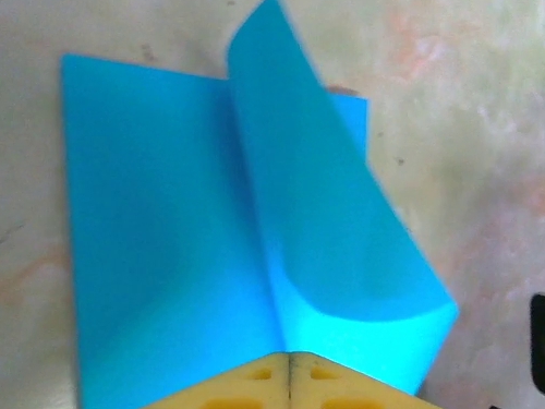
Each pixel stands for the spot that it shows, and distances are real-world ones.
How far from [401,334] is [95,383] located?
7.5 cm

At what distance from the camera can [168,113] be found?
10.9 centimetres

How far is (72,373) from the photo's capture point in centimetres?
9.9

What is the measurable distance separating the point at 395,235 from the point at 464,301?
14.1cm

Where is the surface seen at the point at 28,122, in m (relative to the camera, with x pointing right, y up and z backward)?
(-0.051, 0.017, -0.092)

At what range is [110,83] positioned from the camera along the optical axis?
0.101 metres

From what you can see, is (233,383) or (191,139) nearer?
(233,383)

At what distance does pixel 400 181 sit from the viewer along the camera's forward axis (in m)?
0.173

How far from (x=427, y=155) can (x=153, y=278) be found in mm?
130

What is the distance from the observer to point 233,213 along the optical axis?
0.121 m

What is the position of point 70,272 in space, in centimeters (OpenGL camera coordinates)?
(-4.6, -1.5, -9.8)

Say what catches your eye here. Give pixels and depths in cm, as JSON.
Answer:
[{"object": "sheet", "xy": [167, 227], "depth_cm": 10.9}]

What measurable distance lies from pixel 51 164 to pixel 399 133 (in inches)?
4.99

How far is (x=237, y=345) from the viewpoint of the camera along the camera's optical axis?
0.405 ft

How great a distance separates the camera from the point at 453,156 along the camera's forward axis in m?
0.198

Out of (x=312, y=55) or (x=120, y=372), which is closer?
(x=120, y=372)

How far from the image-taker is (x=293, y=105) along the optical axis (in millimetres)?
97

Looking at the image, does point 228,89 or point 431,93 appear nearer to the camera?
point 228,89
